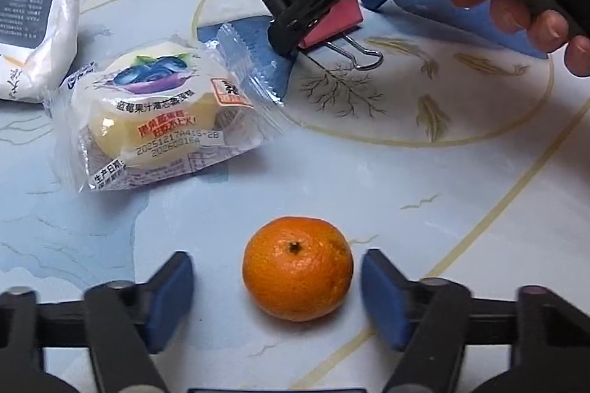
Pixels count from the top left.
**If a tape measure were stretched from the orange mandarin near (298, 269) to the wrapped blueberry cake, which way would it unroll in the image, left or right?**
left

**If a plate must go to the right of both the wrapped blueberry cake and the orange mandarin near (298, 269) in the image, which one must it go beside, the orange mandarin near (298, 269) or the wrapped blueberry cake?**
the orange mandarin

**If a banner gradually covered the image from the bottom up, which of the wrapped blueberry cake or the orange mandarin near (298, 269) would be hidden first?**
the orange mandarin

